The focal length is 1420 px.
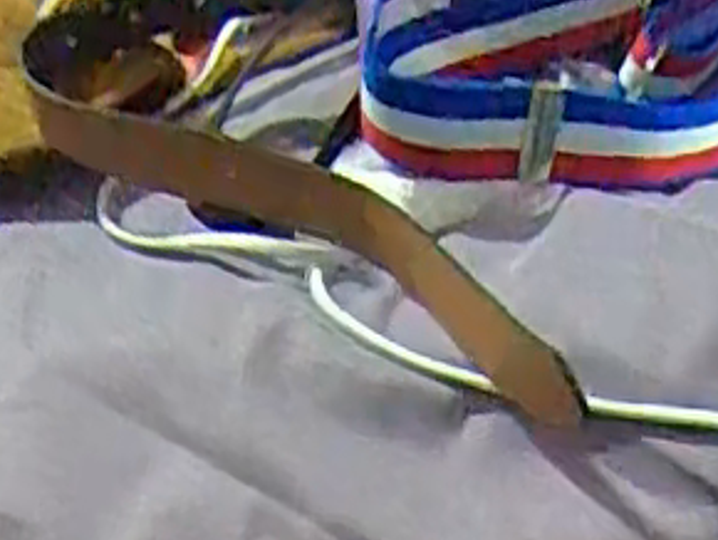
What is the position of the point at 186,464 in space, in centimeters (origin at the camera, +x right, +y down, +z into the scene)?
(-4.5, 5.1, 37.3)

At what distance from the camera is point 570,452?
1.176ft

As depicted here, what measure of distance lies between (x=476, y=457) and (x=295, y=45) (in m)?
0.261

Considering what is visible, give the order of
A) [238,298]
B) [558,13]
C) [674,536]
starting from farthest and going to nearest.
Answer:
[558,13], [238,298], [674,536]

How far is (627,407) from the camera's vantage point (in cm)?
36.0

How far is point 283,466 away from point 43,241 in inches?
5.54

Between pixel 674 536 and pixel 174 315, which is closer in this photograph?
pixel 674 536

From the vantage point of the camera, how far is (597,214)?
43.1 centimetres

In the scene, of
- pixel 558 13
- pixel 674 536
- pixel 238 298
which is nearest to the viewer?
pixel 674 536

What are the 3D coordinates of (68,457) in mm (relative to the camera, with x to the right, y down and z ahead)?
(-77, 49, 379)

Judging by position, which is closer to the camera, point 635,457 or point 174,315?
point 635,457

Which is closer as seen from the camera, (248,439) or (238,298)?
(248,439)

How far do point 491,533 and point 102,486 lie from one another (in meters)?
0.102

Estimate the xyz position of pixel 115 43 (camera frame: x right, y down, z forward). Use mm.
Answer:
(-85, -80, 504)

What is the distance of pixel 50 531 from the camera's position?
1.199 ft

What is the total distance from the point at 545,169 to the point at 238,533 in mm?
158

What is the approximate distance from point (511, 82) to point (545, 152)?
0.96 inches

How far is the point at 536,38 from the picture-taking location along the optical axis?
1.645 ft

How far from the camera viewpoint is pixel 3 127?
49.4 centimetres

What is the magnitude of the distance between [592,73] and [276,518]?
0.213m

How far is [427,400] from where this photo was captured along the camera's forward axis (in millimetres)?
374

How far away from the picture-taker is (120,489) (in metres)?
0.370

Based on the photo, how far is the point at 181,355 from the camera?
15.89 inches
